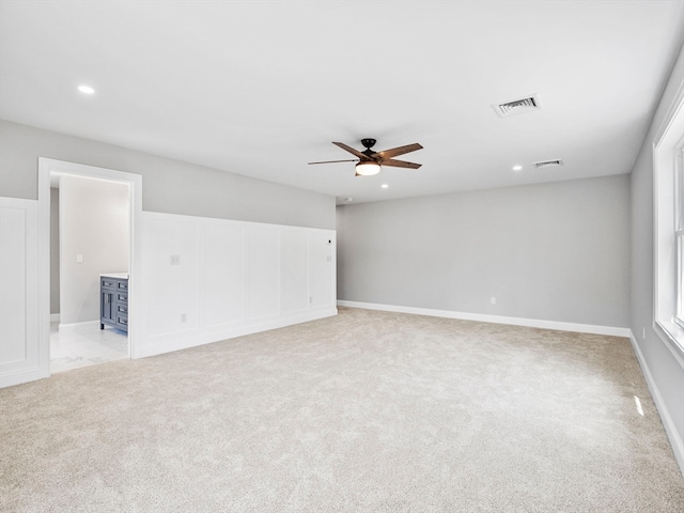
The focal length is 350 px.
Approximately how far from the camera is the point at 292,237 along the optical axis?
624 centimetres

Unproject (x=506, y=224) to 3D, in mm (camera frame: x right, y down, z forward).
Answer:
(2969, -571, 6352)

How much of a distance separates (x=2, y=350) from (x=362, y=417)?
3405 millimetres

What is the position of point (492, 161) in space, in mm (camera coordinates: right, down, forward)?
(2010, -1266, 4699)

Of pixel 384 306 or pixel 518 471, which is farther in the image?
pixel 384 306

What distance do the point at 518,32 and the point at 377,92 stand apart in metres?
1.04

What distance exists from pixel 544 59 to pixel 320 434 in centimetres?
288

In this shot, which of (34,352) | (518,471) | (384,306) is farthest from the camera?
(384,306)

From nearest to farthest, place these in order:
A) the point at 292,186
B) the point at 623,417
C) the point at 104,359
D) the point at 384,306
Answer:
1. the point at 623,417
2. the point at 104,359
3. the point at 292,186
4. the point at 384,306

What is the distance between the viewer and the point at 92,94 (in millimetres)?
2793

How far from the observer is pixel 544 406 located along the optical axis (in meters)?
2.85

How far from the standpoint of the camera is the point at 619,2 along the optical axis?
1.76 meters

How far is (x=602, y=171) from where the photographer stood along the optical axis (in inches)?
204

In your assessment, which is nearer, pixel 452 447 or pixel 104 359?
pixel 452 447

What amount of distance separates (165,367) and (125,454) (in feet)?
5.90

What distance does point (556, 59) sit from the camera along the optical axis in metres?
2.26

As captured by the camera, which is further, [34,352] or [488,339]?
[488,339]

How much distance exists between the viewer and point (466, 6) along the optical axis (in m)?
1.80

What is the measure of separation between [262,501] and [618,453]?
83.7 inches

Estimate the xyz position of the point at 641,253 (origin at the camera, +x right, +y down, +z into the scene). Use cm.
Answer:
(332, -3, 388)

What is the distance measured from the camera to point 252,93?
279 cm

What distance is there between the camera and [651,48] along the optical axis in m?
2.12

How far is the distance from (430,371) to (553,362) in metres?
1.50
